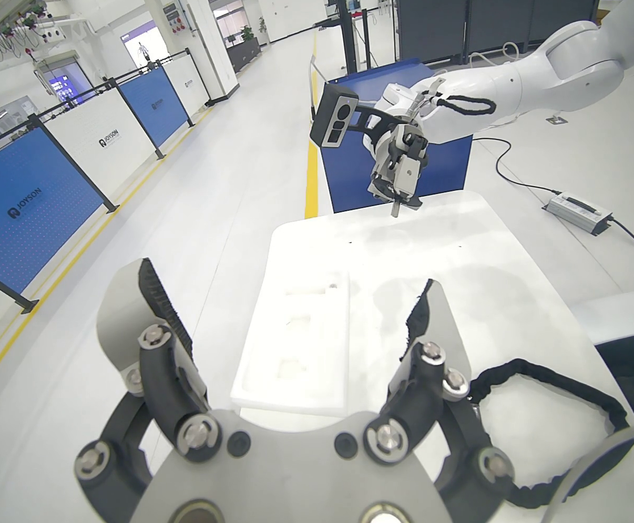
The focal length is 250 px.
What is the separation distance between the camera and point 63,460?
0.962 m

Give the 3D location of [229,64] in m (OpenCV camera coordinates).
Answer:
(-1.998, -4.563, 5.582)

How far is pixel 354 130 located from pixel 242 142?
345.6cm

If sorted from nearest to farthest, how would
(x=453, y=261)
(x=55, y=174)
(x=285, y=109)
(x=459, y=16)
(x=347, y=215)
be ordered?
(x=453, y=261) → (x=347, y=215) → (x=55, y=174) → (x=459, y=16) → (x=285, y=109)

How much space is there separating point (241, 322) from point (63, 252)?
2.398 meters

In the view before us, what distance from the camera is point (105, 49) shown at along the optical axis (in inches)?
191.13

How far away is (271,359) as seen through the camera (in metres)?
0.461

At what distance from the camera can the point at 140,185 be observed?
10.501 feet

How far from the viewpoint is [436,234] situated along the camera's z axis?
64.2 cm

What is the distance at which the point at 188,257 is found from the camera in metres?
1.838

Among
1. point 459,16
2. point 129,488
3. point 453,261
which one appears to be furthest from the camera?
point 459,16

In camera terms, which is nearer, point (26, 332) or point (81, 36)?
point (26, 332)

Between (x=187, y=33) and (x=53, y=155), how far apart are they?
4265 millimetres

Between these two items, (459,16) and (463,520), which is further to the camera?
(459,16)

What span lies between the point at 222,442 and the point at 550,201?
1.897 meters

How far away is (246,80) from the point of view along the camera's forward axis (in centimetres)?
617.4

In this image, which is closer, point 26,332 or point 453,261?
point 453,261

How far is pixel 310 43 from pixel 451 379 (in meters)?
7.986

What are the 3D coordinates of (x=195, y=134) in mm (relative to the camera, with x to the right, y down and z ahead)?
(-2153, -2266, 4275)

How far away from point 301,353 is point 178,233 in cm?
208.6

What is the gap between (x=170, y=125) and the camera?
13.376ft

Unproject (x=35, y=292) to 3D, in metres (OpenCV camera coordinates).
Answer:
(-2.597, 0.281, 1.960)

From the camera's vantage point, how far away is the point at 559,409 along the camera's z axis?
350 millimetres
